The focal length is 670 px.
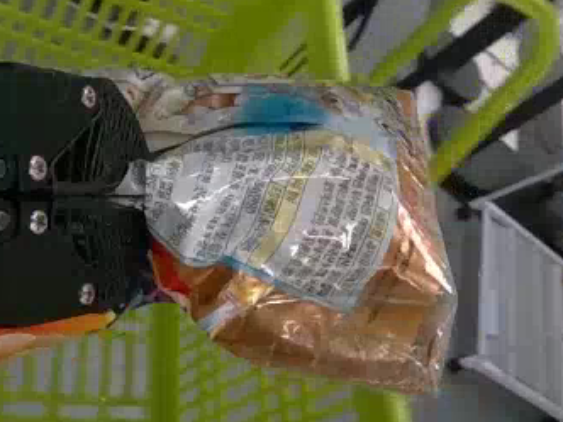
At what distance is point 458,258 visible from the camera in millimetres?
1882

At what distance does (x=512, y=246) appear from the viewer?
194.7 cm

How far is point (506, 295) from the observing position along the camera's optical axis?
1822mm

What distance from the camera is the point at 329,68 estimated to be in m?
0.417

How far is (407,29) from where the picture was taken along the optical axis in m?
2.286

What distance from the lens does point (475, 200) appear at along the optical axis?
6.401 ft

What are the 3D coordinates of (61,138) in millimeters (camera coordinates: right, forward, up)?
(-44, 143, 15)

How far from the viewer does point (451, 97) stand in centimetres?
220.2

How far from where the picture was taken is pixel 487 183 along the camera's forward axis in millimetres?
2083

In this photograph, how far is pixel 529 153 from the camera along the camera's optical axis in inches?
95.99

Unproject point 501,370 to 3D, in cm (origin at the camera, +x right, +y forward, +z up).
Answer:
(55.7, 165.1, -40.8)

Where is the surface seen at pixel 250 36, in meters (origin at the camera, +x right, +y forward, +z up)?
(-0.022, 0.502, 0.130)
